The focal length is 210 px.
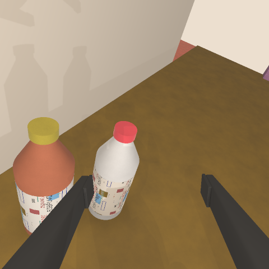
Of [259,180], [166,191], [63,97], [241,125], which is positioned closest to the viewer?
[166,191]

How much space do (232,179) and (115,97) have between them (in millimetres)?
620

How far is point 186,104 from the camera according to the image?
2.464 ft

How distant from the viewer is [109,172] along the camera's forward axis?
11.59 inches

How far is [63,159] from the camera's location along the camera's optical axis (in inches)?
10.11

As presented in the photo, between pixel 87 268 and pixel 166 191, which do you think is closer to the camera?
pixel 87 268

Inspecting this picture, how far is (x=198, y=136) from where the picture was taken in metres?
0.625

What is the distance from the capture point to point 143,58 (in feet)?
3.343

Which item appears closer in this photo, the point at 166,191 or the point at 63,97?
the point at 166,191

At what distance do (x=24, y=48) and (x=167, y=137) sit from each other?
15.33 inches

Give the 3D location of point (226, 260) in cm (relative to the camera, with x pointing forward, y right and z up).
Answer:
(37.0, 16.3, -22.3)

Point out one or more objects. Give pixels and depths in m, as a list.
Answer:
- bottle (114, 171): 0.293 m

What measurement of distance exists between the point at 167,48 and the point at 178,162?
939mm

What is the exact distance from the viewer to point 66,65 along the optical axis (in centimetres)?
59.2

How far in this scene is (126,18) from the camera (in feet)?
2.389

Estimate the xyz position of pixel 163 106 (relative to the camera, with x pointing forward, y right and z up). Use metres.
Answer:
(0.704, 0.096, 0.093)

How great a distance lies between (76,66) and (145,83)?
26.6 centimetres

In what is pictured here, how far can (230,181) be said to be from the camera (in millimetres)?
516
